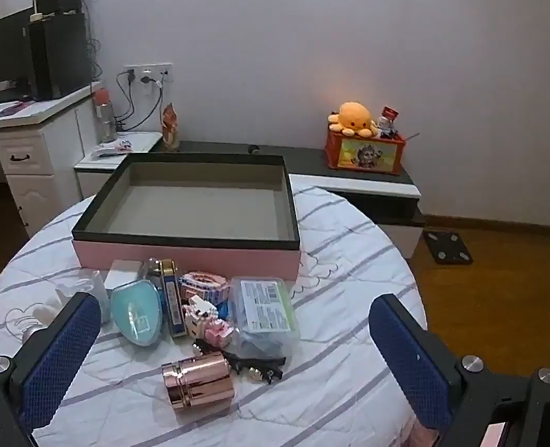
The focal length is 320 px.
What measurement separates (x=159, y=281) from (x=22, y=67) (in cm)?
153.9

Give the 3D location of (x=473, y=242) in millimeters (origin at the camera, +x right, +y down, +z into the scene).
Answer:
(1188, 125, 1655)

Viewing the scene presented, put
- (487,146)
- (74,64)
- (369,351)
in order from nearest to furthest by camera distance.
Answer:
(369,351), (74,64), (487,146)

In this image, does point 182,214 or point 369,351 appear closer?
point 369,351

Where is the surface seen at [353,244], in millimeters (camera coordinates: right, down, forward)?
(112, 31, 446)

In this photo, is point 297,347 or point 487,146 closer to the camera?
point 297,347

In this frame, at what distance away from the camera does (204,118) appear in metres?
1.431

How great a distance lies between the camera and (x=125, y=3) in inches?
42.88

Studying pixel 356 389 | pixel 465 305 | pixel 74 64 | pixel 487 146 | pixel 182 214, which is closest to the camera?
pixel 356 389

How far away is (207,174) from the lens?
54.7cm

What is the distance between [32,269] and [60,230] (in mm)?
88

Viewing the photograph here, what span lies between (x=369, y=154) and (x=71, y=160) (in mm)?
1270

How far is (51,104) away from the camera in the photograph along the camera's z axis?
0.965 m

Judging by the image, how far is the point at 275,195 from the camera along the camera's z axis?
539 mm

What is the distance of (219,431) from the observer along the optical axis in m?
0.228

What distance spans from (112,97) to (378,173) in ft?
4.283

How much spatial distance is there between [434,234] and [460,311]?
0.535m

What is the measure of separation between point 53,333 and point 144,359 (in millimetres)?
236

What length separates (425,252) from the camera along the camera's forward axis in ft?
5.098

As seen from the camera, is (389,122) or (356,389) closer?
(356,389)

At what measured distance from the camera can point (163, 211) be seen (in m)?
0.478

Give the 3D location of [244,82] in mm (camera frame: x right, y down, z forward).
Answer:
(-126, -630, 1336)

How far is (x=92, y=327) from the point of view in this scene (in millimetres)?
93
